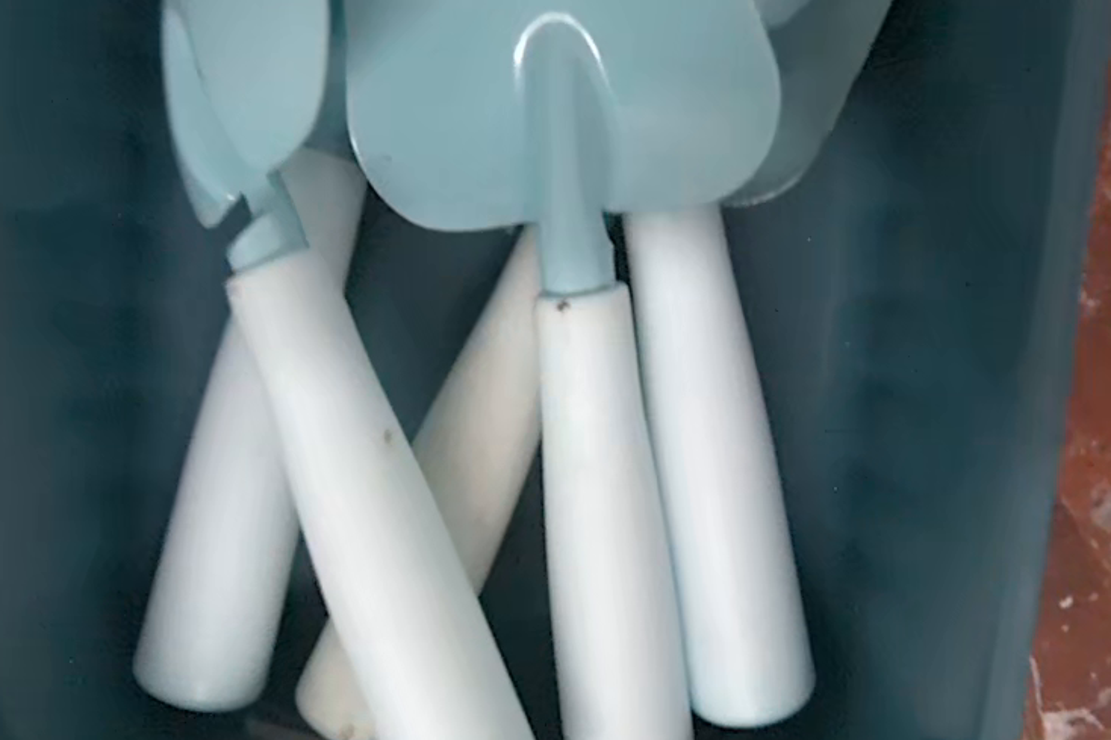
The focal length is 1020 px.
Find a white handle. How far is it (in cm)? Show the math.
Location: (751, 672)
Edge pixels: (660, 476), (775, 459)
Span in the image = sqrt((775 - 660)**2 + (476 - 459)**2) = 116 px
Physical span ~ 2.2 cm
Depth = focal length * physical span / span in the image = 1020 * 2.2 / 116 = 19.3 cm
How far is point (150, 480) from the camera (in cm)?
20.2
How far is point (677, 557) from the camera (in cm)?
19.0
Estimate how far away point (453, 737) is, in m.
0.169
